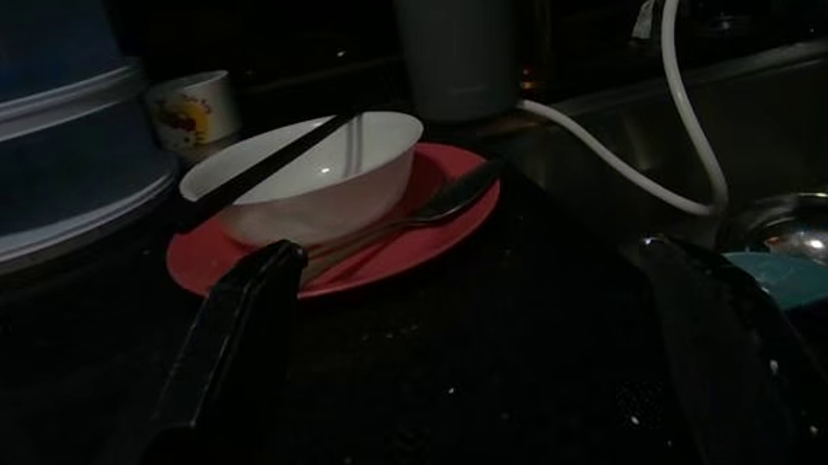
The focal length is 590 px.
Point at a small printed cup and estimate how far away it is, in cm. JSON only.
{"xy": [192, 108], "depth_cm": 54.9}
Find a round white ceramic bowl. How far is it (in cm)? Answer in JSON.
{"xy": [347, 180], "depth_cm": 31.8}
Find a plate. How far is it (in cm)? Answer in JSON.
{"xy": [199, 259], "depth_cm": 35.2}
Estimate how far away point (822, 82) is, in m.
0.660
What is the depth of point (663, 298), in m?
0.100
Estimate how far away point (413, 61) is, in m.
0.564
